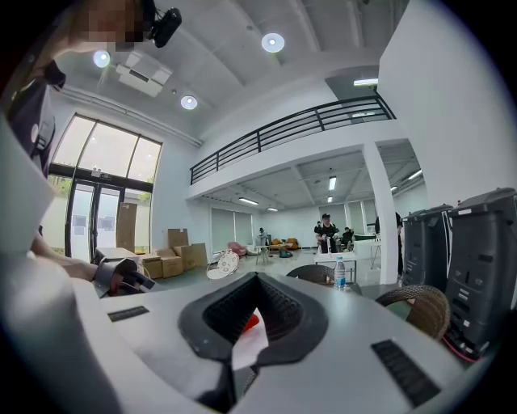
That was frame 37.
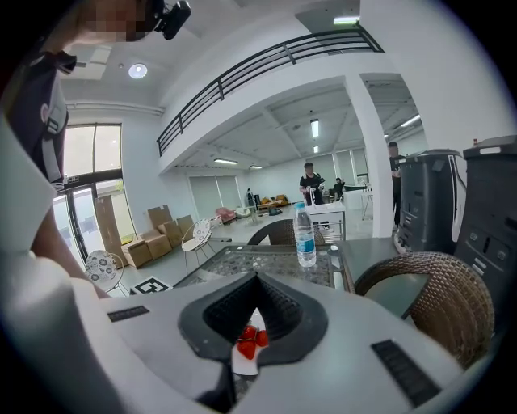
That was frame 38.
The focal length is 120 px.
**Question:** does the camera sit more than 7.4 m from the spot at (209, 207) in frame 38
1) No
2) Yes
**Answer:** 1) No

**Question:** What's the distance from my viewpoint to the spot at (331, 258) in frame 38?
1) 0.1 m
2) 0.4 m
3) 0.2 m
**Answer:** 2) 0.4 m

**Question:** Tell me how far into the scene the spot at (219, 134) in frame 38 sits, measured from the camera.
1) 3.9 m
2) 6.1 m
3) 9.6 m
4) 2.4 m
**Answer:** 4) 2.4 m

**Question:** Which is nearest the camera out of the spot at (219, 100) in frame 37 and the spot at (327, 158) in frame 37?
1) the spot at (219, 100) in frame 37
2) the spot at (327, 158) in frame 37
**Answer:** 2) the spot at (327, 158) in frame 37

